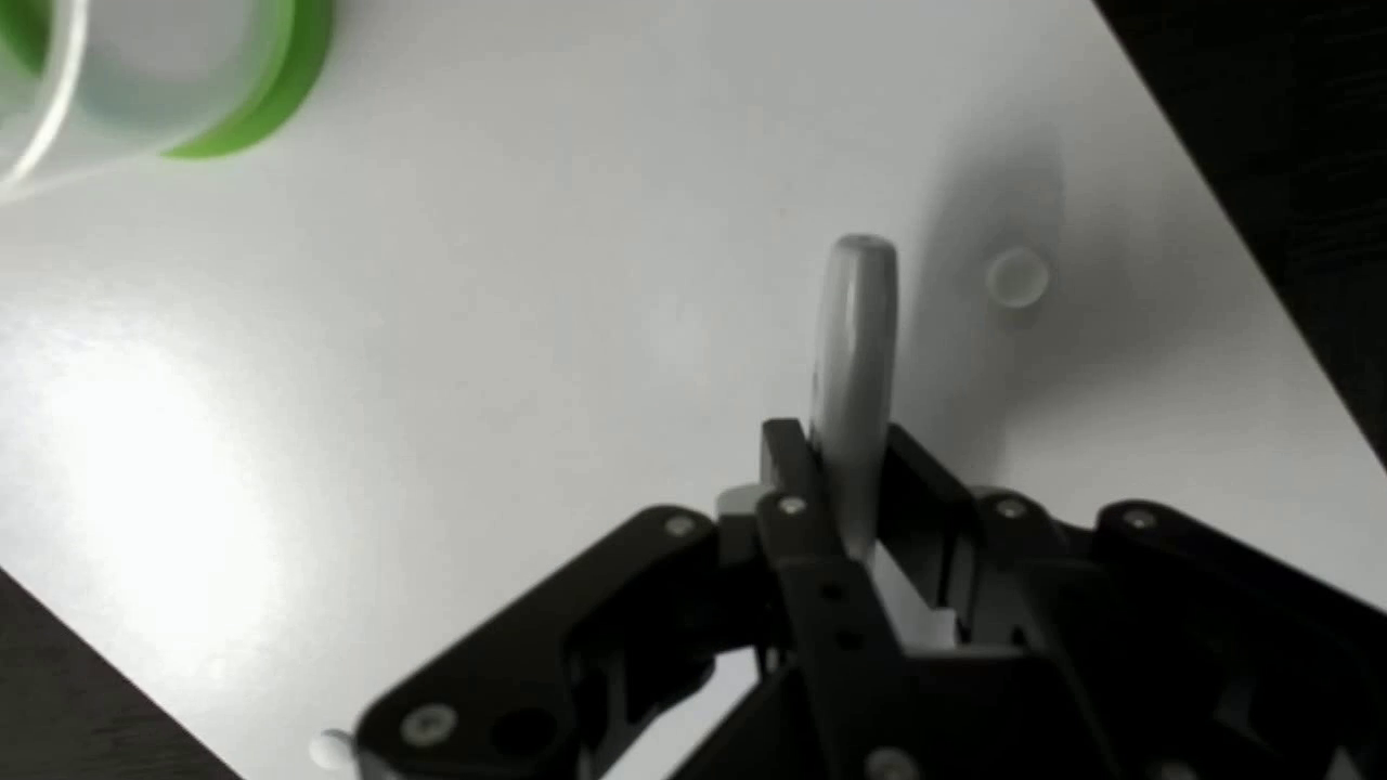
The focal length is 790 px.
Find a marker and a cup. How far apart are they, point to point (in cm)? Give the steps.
Marker: pixel (856, 336), depth ≈ 14.2 cm
Cup: pixel (163, 81), depth ≈ 16.7 cm
Difference across the image ≈ 15.1 cm
Depth difference = 16.7 - 14.2 = 2.5 cm
Distance = sqrt(difference across the image^2 + depth difference^2) = sqrt(15.1^2 + 2.5^2) = 15.3 cm
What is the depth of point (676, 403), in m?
0.183
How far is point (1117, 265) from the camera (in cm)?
16.2
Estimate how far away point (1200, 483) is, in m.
0.175
